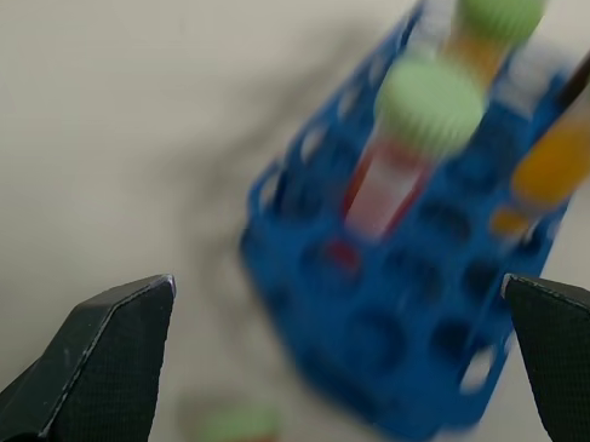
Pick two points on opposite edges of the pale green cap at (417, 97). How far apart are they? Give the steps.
Actual size ≈ 3.5 cm
Endpoints: (384, 80), (477, 127)
Size in the image = √((477 − 384)² + (127 − 80)²) = 104 px
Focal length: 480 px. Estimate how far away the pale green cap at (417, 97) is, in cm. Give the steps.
Depth = focal length × actual size / size in the image = 480 × 3.5 / 104 = 16.2 cm
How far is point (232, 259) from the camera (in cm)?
24.0
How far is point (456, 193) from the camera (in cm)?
23.4
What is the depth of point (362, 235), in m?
0.21
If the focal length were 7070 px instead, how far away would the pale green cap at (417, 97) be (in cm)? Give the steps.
Depth = focal length × actual size / size in the image = 7070 × 3.5 / 104 = 237.9 cm
